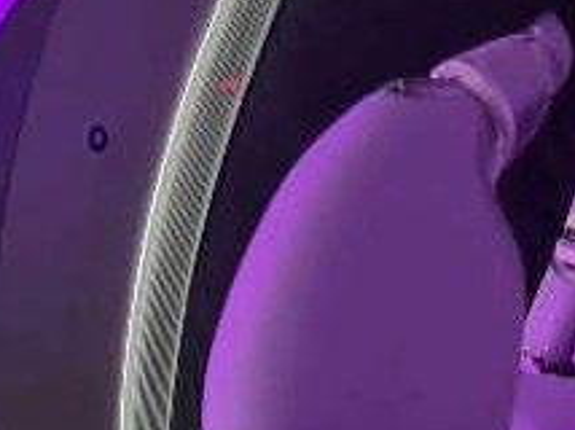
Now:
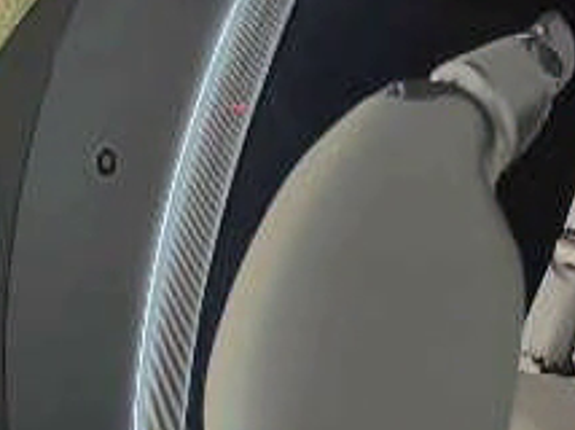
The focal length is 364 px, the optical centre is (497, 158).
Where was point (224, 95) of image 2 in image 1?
[216, 73]
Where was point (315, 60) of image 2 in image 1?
[310, 40]
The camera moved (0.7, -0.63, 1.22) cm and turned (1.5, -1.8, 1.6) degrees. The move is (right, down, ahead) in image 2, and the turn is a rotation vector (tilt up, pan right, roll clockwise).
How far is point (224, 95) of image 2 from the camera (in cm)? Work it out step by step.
In image 1: (216, 73)
Lens distortion: too large to triangulate
Depth by eye ≈ 111.7 cm
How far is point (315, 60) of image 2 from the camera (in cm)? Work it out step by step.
In image 1: (310, 40)
Lens distortion: too large to triangulate
Depth by eye ≈ 103.8 cm
